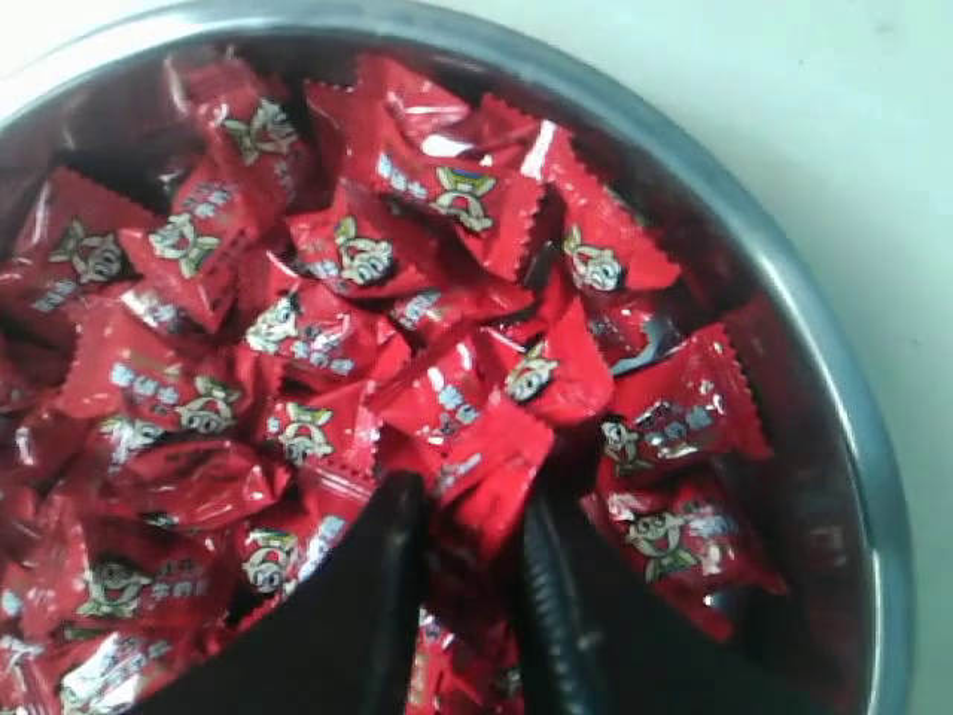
(1) How far is the red candy at x=682, y=410 from the end of the gripper fingers (inches)?
Solution: Approximately 2 in
(2) Estimate how far the bowl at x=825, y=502 sits to the left or right of the gripper tips. [inches]
Solution: 3 in right
